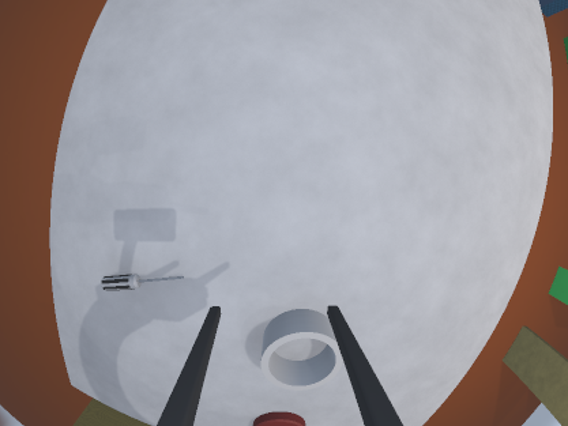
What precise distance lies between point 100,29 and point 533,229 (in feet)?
2.374

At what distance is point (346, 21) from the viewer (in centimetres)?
23.5

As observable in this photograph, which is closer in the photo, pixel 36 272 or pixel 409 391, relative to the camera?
pixel 409 391

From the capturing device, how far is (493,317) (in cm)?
30.6

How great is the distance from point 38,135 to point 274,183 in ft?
4.793

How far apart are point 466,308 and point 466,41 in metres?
0.385

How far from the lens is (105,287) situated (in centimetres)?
25.7

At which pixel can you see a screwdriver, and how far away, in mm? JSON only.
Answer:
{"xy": [127, 282], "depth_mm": 258}

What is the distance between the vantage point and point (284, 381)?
25.4 cm

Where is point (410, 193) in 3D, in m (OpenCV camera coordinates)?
(0.146, -0.023, 0.269)

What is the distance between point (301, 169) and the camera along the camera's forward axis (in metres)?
0.261

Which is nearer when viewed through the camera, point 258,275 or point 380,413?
point 380,413

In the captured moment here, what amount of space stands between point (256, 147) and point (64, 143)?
0.872ft

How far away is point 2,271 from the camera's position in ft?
3.167

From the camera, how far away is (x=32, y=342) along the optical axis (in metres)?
1.062

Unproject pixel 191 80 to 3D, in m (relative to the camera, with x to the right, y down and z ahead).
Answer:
(-0.098, -0.147, 0.242)

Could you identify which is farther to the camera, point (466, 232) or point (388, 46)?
point (466, 232)

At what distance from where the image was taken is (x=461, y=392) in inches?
47.50
